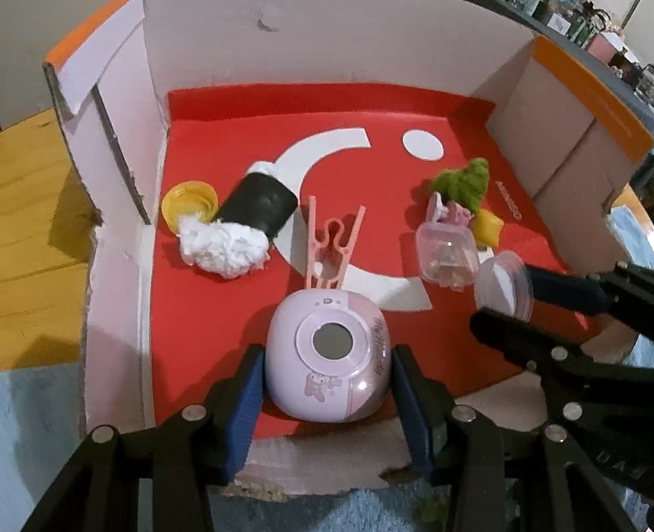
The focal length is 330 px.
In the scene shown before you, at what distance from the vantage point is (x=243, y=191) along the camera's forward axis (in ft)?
0.50

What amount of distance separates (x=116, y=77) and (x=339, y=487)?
0.19 meters

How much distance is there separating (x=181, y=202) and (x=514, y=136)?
248mm

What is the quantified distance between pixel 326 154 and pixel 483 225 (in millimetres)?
104

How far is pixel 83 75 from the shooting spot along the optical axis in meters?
0.07

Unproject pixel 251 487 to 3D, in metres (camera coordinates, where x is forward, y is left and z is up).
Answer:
(0.095, 0.027, -0.080)

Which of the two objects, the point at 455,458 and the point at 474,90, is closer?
the point at 455,458

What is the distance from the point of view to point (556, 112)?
17.3cm

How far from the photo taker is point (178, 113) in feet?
0.55

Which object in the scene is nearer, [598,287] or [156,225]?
[598,287]

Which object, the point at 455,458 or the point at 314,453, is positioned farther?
the point at 314,453

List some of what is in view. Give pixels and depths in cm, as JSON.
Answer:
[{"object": "clip", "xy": [333, 241], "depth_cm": 15.4}, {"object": "yellow cap", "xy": [185, 205], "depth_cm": 15.4}, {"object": "cardboard box", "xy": [570, 125], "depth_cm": 16.4}, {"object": "lilac-pink gadget", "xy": [328, 358], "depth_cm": 10.2}, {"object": "roll", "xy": [257, 207], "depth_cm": 14.5}]

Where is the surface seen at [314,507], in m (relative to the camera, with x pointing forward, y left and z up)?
(0.105, 0.005, -0.099)

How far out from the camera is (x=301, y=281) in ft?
0.49

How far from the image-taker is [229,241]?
0.14 m

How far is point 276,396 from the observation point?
0.330 ft

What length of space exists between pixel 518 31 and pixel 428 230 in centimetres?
18.2

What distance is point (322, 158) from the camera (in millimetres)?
192
